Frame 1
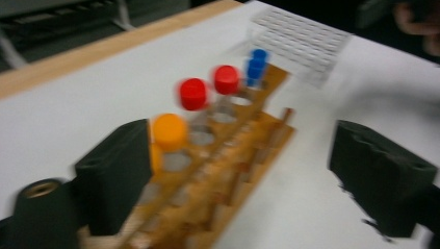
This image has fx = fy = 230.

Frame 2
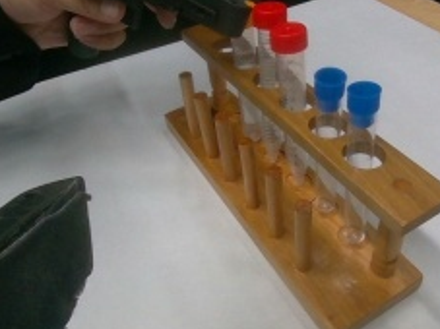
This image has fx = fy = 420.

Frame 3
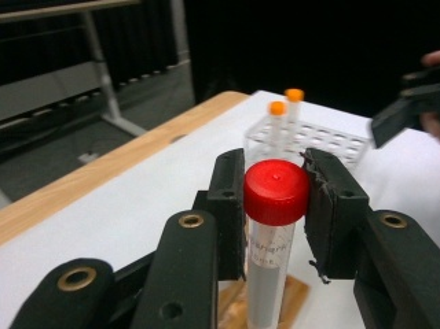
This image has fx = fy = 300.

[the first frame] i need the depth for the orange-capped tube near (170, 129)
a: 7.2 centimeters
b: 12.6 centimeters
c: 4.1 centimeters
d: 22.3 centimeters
b
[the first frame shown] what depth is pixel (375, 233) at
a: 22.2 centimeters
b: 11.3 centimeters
a
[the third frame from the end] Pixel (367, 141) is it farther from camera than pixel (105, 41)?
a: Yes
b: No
b
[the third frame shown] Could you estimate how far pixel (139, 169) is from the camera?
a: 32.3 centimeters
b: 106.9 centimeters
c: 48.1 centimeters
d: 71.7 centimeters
c
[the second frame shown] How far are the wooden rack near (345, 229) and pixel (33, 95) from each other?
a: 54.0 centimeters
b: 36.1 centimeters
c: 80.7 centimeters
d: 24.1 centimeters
b
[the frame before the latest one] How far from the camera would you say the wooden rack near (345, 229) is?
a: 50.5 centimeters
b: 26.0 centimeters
b
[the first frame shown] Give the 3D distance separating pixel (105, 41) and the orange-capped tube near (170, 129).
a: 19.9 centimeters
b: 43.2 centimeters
b
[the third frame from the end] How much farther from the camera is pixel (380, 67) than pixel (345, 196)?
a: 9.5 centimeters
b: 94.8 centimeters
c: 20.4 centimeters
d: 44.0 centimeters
c
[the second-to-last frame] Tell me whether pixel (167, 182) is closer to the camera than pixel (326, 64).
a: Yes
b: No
a
